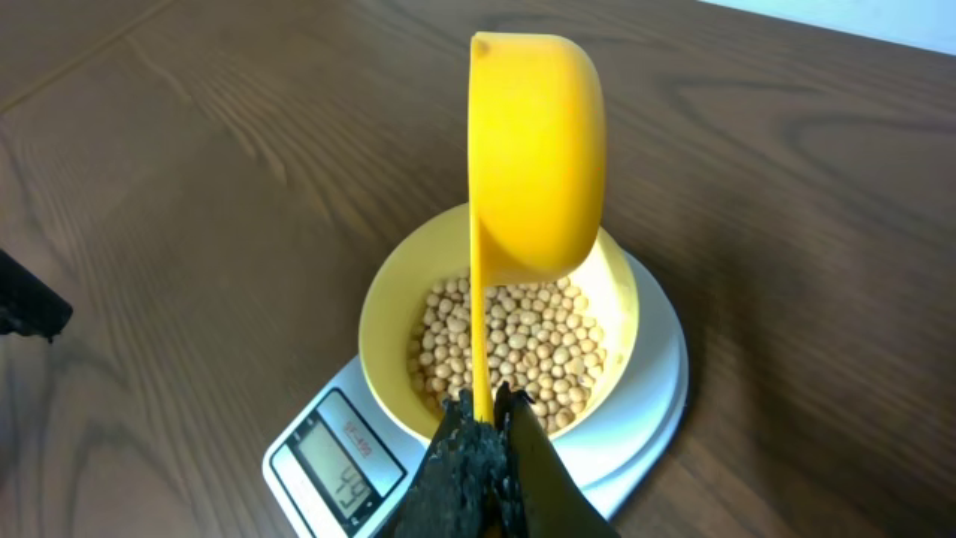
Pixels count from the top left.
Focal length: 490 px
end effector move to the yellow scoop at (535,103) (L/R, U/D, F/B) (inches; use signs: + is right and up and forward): [+0.5, +2.4, +1.4]
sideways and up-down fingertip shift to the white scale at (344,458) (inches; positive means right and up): [-2.7, -4.8]
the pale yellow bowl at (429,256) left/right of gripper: left
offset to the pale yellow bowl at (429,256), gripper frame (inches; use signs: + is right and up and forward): [-0.9, -1.0, +5.9]
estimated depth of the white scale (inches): 9.9
